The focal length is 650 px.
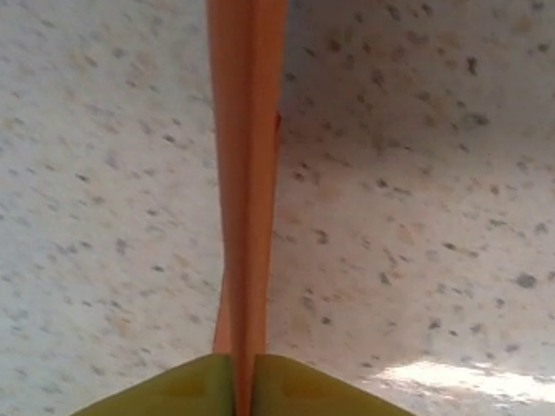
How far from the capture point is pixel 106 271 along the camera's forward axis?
7.36 inches

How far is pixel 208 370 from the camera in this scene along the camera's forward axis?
8.5cm

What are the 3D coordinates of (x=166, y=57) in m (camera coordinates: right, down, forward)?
(-0.029, -0.039, 0.163)

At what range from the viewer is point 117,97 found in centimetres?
17.1

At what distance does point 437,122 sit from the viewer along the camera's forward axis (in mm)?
145

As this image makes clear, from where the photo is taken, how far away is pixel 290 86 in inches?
6.05

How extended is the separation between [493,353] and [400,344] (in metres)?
0.021

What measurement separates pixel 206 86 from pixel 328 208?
0.043m

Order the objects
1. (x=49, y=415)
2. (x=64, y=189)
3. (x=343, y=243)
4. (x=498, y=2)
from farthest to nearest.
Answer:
1. (x=49, y=415)
2. (x=64, y=189)
3. (x=343, y=243)
4. (x=498, y=2)

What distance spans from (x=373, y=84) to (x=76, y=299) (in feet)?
0.358

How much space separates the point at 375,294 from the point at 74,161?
0.296 feet

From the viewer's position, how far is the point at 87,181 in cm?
18.1

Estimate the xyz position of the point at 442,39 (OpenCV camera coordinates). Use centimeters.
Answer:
(3.5, -3.6, 14.0)

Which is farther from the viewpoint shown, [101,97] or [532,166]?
[101,97]

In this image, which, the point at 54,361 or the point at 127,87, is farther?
the point at 54,361

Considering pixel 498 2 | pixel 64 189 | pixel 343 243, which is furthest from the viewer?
pixel 64 189

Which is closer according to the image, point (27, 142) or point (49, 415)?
point (27, 142)

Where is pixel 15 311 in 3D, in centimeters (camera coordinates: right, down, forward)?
(-8.3, 3.3, 20.3)

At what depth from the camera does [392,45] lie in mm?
144

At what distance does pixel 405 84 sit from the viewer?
0.145m

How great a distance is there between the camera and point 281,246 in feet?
0.542
